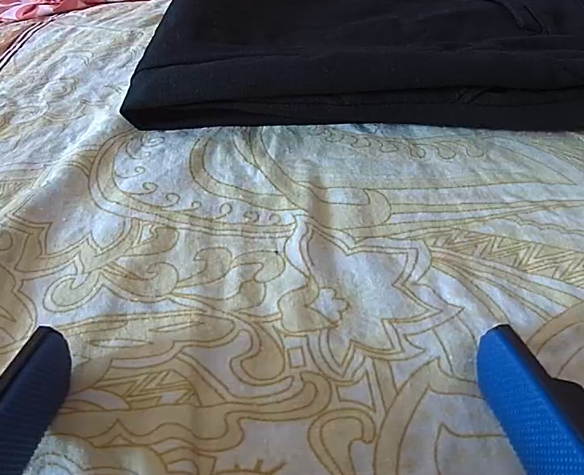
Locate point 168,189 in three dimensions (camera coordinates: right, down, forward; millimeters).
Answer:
(-45, -17, 172)

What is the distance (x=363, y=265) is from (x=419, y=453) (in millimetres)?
61

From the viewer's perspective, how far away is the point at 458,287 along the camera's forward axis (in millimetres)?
136

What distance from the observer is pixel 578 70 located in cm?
19.3

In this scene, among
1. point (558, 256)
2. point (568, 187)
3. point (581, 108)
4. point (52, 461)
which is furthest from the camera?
point (581, 108)

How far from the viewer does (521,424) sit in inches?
3.41

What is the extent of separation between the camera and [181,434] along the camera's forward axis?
0.328ft

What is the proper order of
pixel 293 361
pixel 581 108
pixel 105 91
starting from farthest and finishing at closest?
pixel 105 91 > pixel 581 108 > pixel 293 361

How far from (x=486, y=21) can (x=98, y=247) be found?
244 mm

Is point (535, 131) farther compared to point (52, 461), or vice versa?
point (535, 131)

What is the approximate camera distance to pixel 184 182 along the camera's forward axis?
0.176 metres

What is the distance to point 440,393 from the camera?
0.110 m

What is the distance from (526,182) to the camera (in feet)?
0.583

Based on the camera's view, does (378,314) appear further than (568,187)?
No

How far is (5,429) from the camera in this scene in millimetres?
75

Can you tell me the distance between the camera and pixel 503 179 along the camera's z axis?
180 mm

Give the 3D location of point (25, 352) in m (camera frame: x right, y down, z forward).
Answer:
(-0.058, 0.026, 0.094)

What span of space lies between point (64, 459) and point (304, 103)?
159 mm

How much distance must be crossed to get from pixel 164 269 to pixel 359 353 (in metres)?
0.062

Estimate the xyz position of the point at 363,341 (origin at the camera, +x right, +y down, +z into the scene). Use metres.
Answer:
(0.018, 0.027, 0.123)

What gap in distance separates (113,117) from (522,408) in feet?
0.648

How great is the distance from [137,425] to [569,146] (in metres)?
0.212

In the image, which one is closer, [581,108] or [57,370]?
[57,370]
